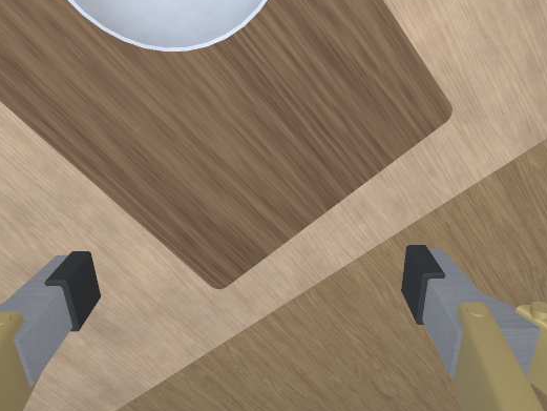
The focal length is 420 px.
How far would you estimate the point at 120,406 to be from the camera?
59.8 centimetres

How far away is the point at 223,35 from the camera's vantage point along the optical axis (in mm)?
337

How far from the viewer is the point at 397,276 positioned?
162.8 centimetres

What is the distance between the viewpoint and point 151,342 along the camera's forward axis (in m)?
0.55

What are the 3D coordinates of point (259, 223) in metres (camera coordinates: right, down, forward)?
(-0.015, 0.020, 0.479)

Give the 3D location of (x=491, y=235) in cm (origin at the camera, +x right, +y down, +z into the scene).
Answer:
(82.8, 11.5, 156.0)

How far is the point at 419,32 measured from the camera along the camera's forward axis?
398 millimetres

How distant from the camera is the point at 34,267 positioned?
0.50 meters

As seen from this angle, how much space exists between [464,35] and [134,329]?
507 mm

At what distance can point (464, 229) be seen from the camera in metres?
1.55

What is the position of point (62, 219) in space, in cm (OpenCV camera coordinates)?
(-23.6, 1.5, 47.2)

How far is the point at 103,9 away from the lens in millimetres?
343

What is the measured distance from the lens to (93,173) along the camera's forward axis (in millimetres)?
450

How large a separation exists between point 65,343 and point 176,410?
156.1 centimetres

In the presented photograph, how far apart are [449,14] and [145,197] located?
360 millimetres

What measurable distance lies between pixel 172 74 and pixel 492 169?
1.174 ft

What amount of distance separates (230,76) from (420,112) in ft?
0.65
